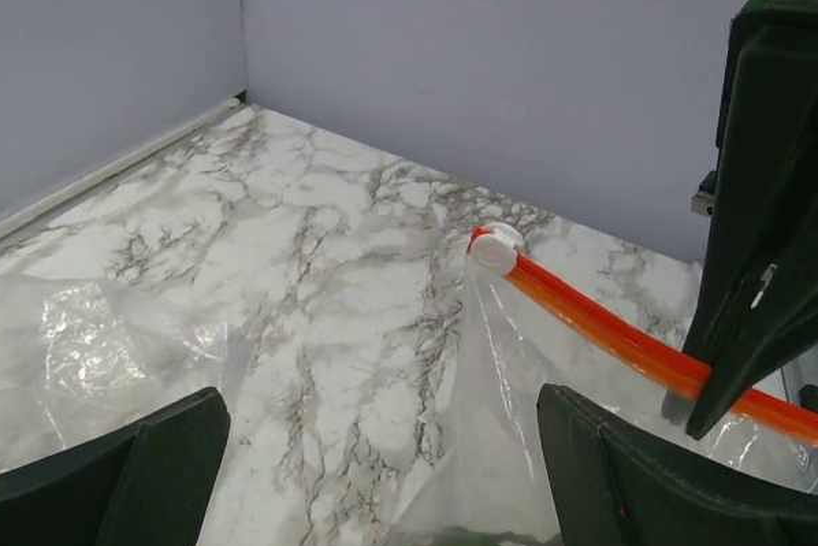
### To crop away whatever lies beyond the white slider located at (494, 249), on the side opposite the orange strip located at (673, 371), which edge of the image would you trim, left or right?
left

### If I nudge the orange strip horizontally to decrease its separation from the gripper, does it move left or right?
left

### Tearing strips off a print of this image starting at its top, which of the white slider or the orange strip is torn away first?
the white slider

